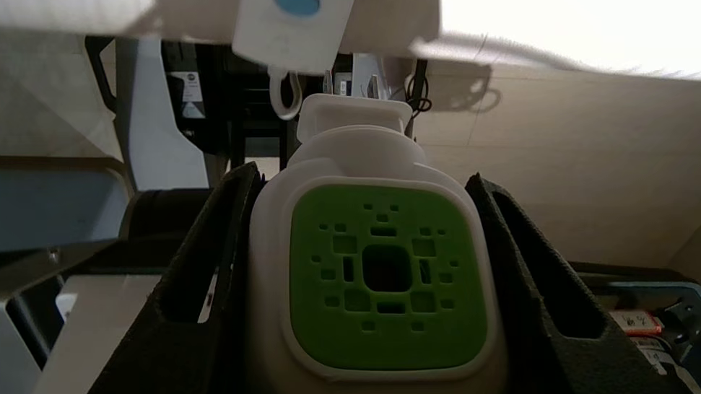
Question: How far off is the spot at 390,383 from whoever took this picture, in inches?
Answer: 3.1 in.

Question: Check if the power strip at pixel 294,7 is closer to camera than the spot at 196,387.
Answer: No.

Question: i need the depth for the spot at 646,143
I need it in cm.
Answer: 117.3 cm.

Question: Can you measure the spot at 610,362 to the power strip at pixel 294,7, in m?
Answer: 0.231 m.

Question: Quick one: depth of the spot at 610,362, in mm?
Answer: 77 mm.

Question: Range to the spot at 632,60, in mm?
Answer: 288 mm.

